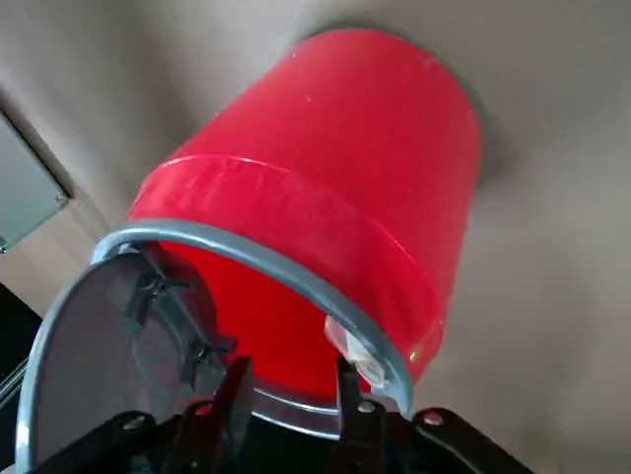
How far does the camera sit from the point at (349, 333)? Depth: 5.5 inches.
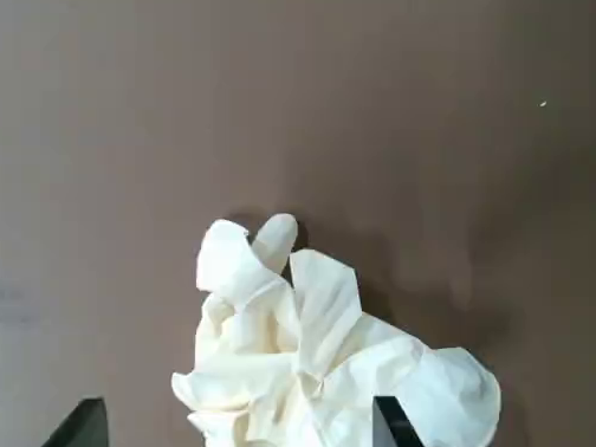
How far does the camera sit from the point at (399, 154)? Depth: 8.7 inches.
